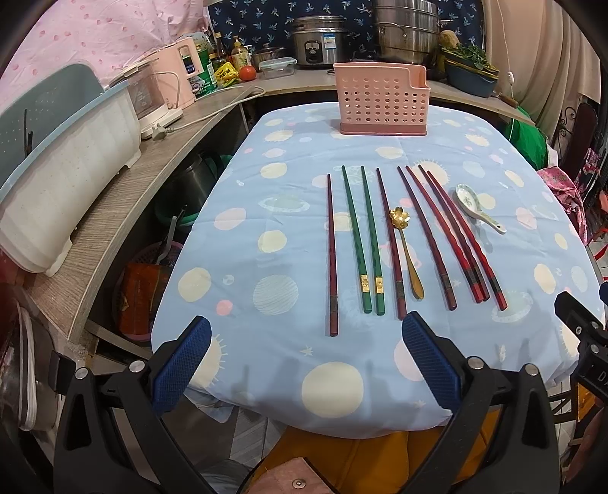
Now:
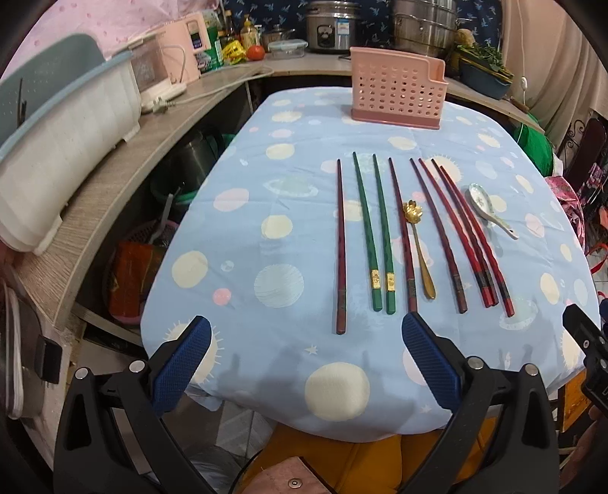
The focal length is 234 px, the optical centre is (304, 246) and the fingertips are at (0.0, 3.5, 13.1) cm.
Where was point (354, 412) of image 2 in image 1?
[349, 408]
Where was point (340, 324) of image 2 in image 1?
[333, 327]
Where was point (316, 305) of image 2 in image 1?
[309, 310]
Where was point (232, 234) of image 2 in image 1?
[232, 251]
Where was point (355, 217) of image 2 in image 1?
[344, 227]
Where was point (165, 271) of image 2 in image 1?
[171, 288]
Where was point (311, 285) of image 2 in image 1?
[305, 293]
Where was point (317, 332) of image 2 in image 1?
[311, 335]
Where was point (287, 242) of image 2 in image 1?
[282, 254]
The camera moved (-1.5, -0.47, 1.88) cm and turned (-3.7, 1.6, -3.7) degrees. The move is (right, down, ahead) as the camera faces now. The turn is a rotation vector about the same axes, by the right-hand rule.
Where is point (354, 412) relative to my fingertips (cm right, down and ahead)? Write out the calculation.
Match in image 1: (349, 408)
Lens distortion: too large to triangulate
Estimated depth ≈ 14.8 cm
Right of the camera ≈ 3.9 cm
Down from the camera ≈ 13.1 cm
From the fingertips = (right, down, depth) − fingertips = (3.9, 13.1, 14.8) − (0.0, 3.5, 13.1) = (3.9, 9.6, 1.7) cm
Between the fingers? no
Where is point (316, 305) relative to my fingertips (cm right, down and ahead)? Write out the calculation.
Match in image 1: (309, 310)
Lens distortion: small
Without the rotation = (309, 310) rotated by (3.7, -1.6, 3.7) degrees = (299, 294)
Disparity in x = 299 − 316 = -17 px
Pixels from centre = 299 − 304 = -5 px
Depth = (focal length × move right − pixels from centre × move ahead) ÷ disparity = (234 × (-1.5) − (-5) × 1.88) ÷ (-17) = (-351 − (-9.4)) ÷ (-17) = -341.6 ÷ (-17) = 20.1 cm
Right of the camera = (x − centre x) × depth ÷ focal length = (316 − 304) × 20.1 ÷ 234 = 1.0 cm
Down from the camera = (y − centre y) × depth ÷ focal length = (305 − 246) × 20.1 ÷ 234 = 5.1 cm
From the fingertips = (right, down, depth) − fingertips = (1.0, 5.1, 20.1) − (0.0, 3.5, 13.1) = (1.0, 1.6, 7.0) cm
Between the fingers? no
